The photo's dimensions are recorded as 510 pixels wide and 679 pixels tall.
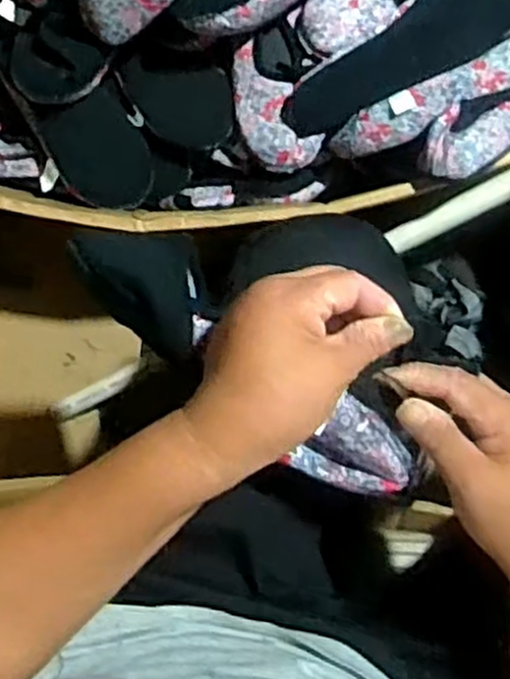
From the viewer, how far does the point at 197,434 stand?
0.386 m

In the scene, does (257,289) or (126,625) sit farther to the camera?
(126,625)

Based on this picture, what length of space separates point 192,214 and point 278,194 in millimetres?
110

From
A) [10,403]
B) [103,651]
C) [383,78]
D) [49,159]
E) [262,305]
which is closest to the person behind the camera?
[262,305]

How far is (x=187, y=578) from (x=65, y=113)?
491 millimetres

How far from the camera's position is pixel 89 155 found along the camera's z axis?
788mm

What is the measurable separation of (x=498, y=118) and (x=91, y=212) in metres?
0.382

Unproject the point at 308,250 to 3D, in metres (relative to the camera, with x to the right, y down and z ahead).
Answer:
(0.042, -0.072, 0.586)

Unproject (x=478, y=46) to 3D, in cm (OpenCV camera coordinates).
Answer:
(22.0, -28.8, 70.0)

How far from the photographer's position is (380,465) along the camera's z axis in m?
0.451

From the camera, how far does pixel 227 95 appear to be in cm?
77.2

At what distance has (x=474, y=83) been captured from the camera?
669 millimetres

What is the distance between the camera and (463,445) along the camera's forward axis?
0.426 meters

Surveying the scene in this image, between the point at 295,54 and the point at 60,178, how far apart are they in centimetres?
27.5

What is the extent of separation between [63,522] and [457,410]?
0.211 metres

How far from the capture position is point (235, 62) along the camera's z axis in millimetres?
744

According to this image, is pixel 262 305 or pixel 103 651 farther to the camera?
pixel 103 651

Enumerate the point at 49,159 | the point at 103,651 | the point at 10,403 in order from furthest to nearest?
the point at 10,403 > the point at 49,159 > the point at 103,651

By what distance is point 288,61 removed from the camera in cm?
74.0

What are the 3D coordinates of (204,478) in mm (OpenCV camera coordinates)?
(-23, 62, 385)

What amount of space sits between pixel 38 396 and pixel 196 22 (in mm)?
487

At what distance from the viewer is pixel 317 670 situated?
470 mm
